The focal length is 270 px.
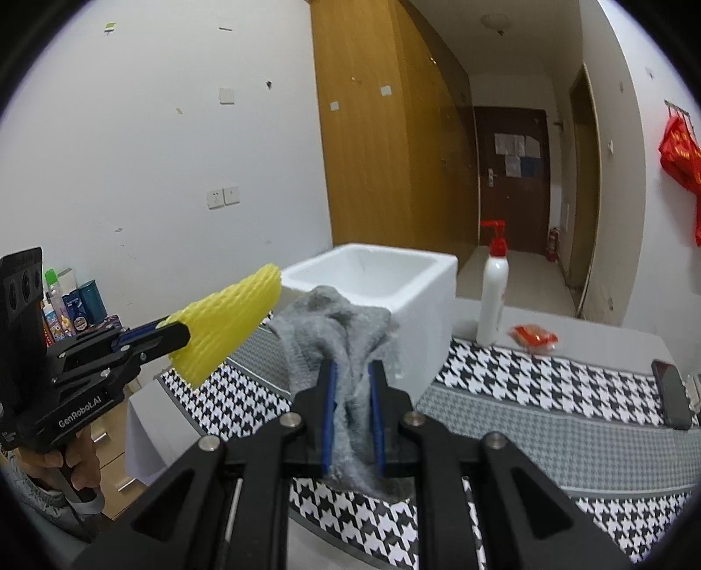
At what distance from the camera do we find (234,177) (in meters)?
1.12

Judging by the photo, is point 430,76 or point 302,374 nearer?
point 302,374

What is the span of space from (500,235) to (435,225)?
1.55 metres

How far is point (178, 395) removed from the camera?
0.35 m

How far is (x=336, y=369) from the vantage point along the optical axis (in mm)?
116

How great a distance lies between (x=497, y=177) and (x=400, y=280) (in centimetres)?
362.0

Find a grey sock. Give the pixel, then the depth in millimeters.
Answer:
[338,325], 134 millimeters

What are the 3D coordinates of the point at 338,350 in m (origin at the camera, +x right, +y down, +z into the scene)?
(-0.006, 0.024, 0.122)

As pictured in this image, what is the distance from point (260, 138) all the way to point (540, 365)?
1466mm

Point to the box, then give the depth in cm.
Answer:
[421,316], 25.7 cm

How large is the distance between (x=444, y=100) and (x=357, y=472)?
2503 mm

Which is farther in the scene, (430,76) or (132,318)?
(430,76)

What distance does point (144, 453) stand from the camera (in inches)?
11.01

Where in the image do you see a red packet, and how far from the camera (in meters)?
[532, 338], 0.364 meters

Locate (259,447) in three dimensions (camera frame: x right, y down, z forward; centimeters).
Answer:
(-2.6, 4.2, 6.5)

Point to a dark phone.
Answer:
[670,393]

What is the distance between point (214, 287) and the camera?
115.4cm

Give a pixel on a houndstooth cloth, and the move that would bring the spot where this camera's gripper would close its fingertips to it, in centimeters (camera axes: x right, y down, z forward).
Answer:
(548, 395), offset (27.0, 9.7, 14.9)

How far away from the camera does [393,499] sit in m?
0.09

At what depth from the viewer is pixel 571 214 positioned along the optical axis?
6.591ft

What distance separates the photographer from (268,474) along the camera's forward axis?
5.4cm

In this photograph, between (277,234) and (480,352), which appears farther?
(277,234)
